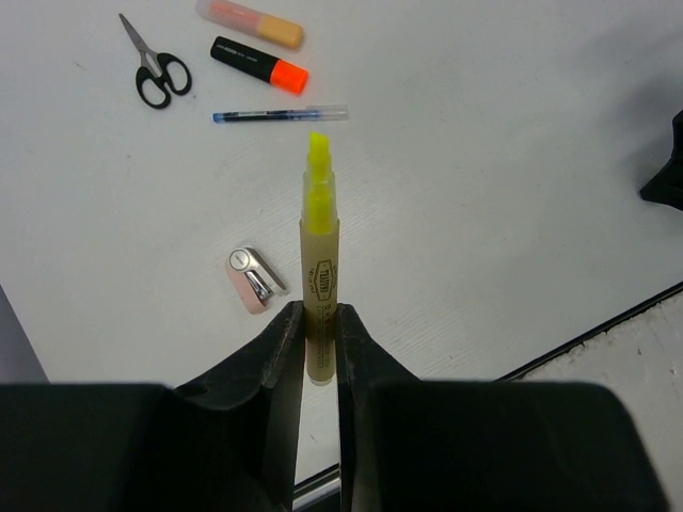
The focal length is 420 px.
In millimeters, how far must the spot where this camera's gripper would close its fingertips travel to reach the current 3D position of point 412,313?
292

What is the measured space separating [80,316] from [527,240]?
0.479 meters

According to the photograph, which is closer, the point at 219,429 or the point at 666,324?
the point at 219,429

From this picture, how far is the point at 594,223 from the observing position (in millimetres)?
418

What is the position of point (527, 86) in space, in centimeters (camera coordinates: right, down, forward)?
(19.5, -18.0, 42.4)

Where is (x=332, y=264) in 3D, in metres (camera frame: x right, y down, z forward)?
(-0.001, 0.000, 0.120)

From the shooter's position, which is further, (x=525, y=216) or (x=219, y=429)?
(x=525, y=216)

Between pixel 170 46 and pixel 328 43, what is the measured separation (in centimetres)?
17.1

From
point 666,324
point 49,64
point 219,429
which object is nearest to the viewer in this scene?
point 219,429

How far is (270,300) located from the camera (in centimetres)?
43.5

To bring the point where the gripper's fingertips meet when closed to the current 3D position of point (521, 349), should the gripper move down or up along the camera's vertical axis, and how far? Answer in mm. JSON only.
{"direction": "down", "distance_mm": 71}

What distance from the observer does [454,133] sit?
42.8cm

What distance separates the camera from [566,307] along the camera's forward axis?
418 millimetres

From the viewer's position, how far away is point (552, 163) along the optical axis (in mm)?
422

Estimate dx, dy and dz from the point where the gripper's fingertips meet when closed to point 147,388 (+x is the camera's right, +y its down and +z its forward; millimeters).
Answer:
(-10, -7, -116)

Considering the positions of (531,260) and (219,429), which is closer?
(219,429)

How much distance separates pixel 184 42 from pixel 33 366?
0.391m

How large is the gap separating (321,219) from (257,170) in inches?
13.83

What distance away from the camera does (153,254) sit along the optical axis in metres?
0.444

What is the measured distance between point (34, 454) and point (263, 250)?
1.352 feet

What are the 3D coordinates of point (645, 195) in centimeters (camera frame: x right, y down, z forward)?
(30.3, -6.6, 40.6)

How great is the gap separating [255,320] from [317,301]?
0.322m

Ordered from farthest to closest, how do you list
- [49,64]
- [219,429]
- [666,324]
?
[49,64] > [666,324] > [219,429]

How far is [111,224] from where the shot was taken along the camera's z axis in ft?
1.468

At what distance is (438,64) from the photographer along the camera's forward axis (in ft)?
1.410

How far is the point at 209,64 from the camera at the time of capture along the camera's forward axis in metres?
0.444

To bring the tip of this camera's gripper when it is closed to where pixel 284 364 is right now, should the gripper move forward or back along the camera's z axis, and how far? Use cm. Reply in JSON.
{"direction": "back", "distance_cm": 6.1}
